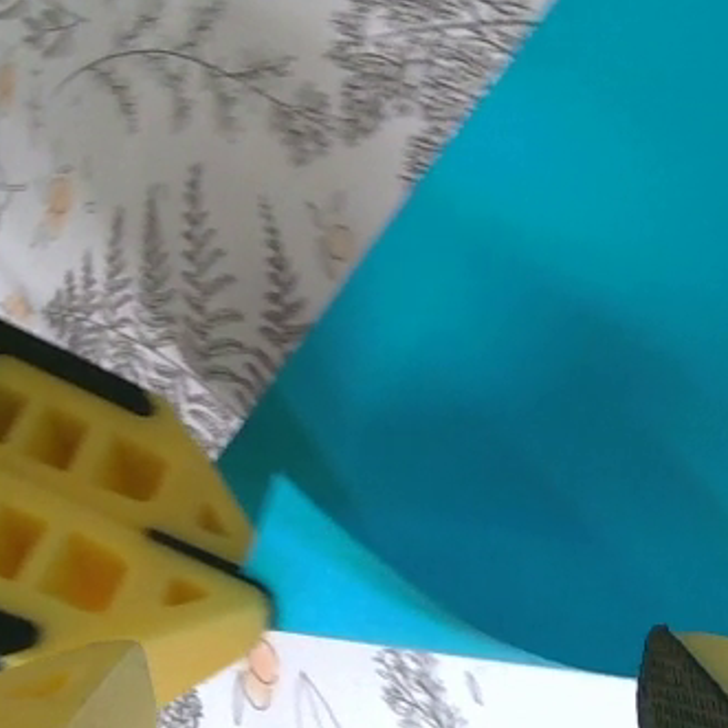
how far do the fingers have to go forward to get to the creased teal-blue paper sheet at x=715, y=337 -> roughly 2.0 in
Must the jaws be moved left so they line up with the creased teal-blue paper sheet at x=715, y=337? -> no
